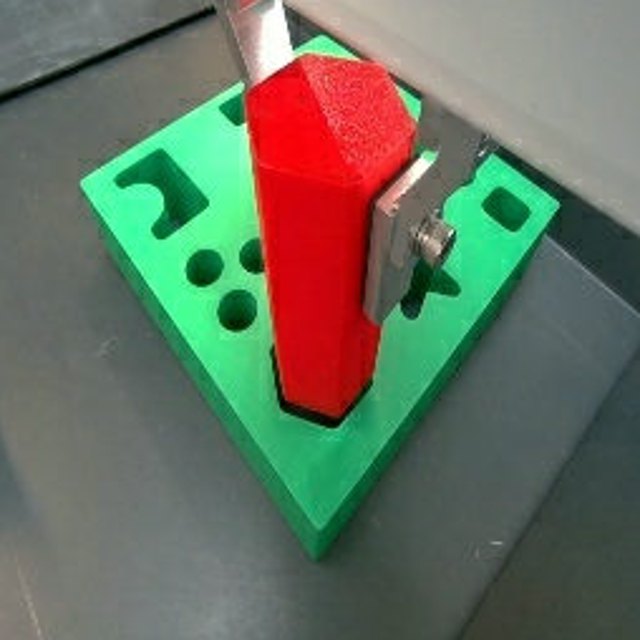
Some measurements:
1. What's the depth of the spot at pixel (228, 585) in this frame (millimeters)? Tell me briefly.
Close to 200 millimeters.
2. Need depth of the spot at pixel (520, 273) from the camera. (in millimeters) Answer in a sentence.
It's about 278 millimeters away.
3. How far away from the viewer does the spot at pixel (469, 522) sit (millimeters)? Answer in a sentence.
I'd say 219 millimeters.
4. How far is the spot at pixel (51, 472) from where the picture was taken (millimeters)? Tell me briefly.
Close to 221 millimeters.
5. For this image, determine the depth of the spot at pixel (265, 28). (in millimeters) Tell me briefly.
Close to 124 millimeters.
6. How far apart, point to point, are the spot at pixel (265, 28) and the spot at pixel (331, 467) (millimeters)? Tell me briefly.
Roughly 134 millimeters.
